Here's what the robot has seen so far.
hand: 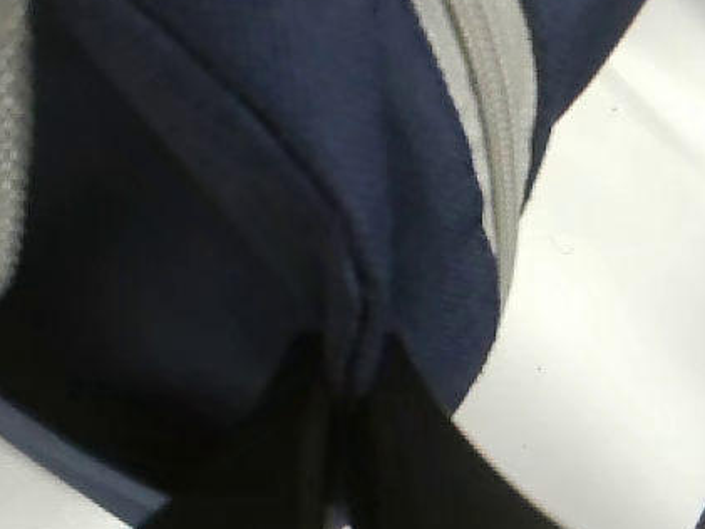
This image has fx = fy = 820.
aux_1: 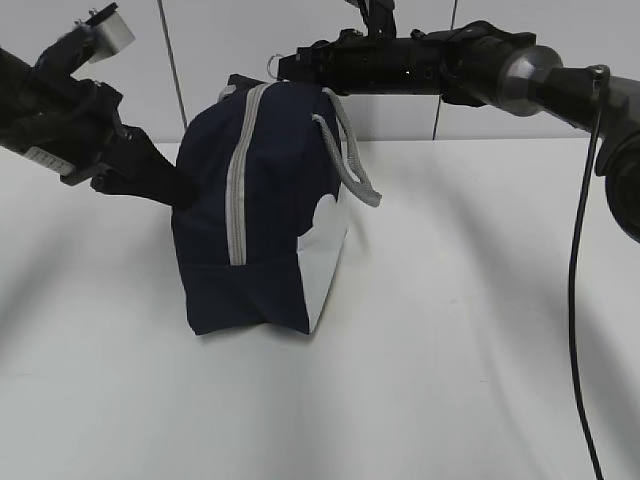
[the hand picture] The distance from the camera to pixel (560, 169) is 15.4 inches.
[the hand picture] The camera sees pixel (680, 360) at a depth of 15.5 inches.
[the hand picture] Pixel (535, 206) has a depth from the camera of 15.0 inches.
